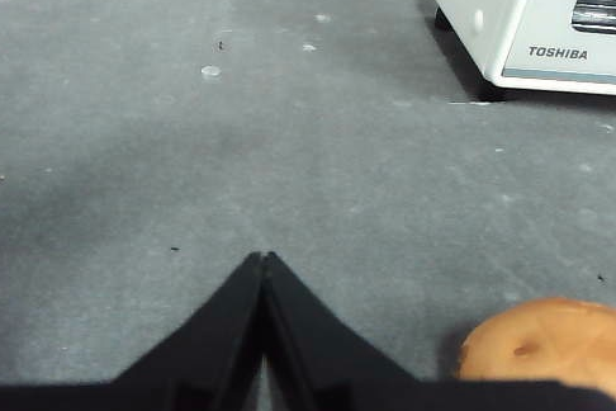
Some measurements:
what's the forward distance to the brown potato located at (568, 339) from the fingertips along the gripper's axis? 59 mm
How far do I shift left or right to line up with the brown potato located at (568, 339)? 104 mm right
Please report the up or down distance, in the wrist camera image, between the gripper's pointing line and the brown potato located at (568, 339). 57 mm down
